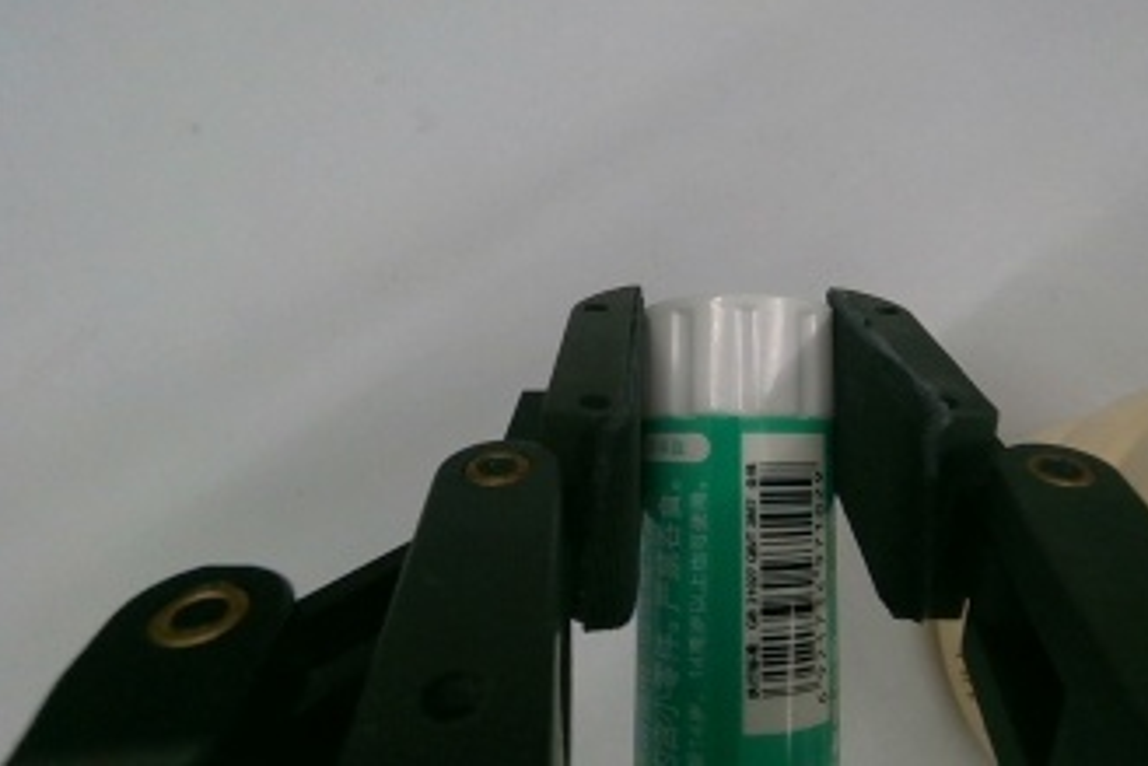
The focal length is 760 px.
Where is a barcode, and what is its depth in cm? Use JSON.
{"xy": [789, 655], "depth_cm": 8.2}
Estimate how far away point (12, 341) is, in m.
0.191
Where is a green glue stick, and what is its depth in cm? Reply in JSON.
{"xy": [736, 613], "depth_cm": 8.2}
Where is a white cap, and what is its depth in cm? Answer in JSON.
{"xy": [740, 348], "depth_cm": 8.9}
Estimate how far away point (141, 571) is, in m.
0.179
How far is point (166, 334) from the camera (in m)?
0.197
